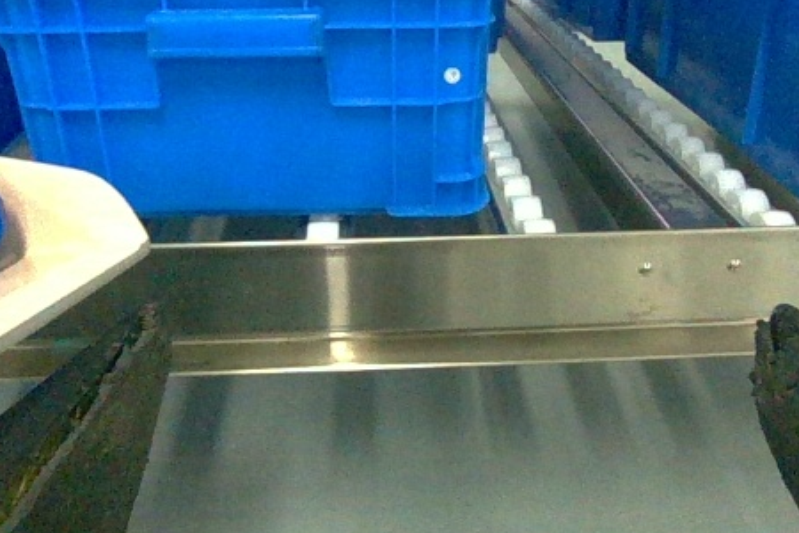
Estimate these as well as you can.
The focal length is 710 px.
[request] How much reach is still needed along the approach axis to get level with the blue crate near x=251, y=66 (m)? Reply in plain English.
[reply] Depth-wise, along the approach, the blue crate near x=251, y=66 lies in front of the fingers by 0.334 m.
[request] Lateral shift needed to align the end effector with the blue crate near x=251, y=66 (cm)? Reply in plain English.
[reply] The lateral move that lines the hand up with the blue crate near x=251, y=66 is 10.0 cm left.
